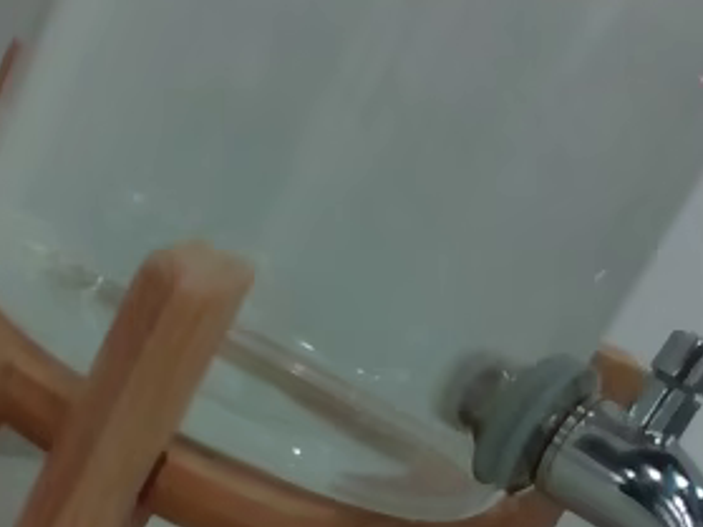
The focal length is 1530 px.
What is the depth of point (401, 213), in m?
0.295
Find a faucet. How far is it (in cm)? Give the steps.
Pixel: (613, 465)
Opposite edges: (456, 385), (701, 472)
Apparent span = √((701 − 456)² + (472 − 385)²) = 260 px
True span ≈ 5.0 cm
Depth = focal length × true span ÷ apparent span = 1530 × 5.0 ÷ 260 = 29.4 cm
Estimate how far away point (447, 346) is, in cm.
31.2
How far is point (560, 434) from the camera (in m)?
0.305
